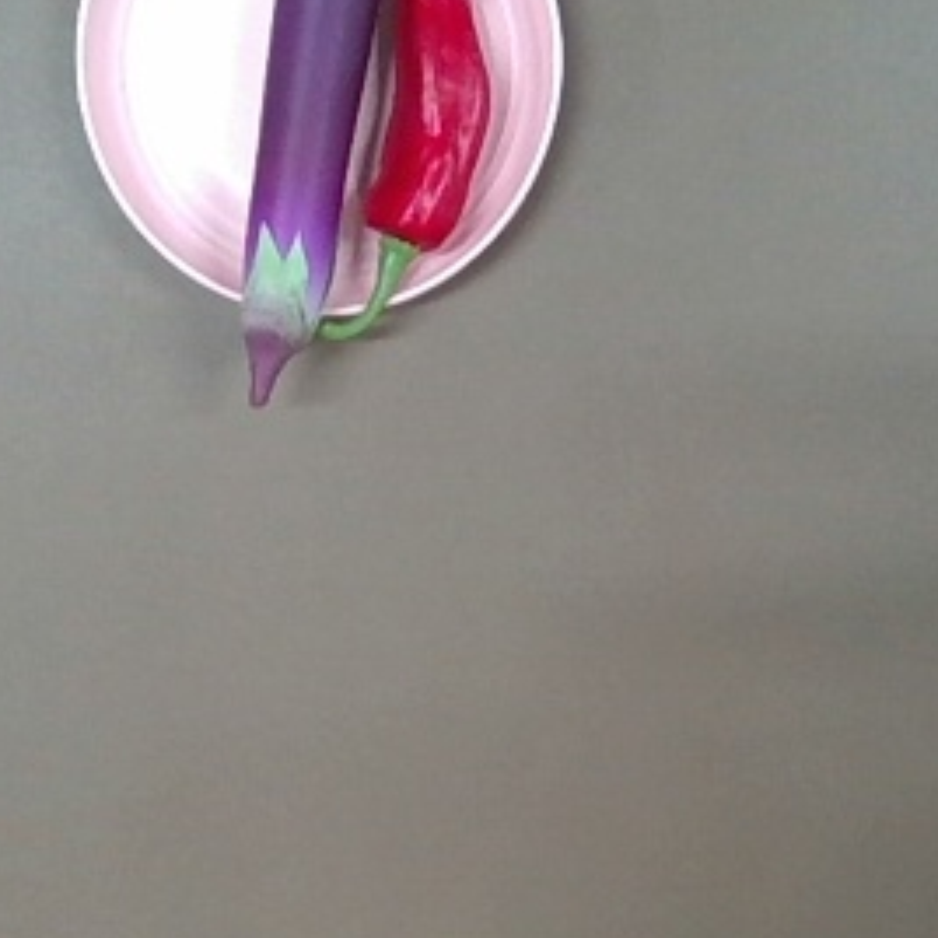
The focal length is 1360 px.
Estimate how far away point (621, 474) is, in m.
0.608
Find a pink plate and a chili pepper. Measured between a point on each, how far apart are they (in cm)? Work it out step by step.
Pink plate: at (176, 1), depth ≈ 56.0 cm
Chili pepper: at (442, 106), depth ≈ 52.9 cm
Gap across the image ≈ 12.3 cm
Depth gap = 56.0 − 52.9 = 3.1 cm
Distance = √(gap across the image² + depth gap²) = √(12.3² + 3.1²) = 12.7 cm
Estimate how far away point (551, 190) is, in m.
0.579
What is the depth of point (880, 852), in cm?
64.8
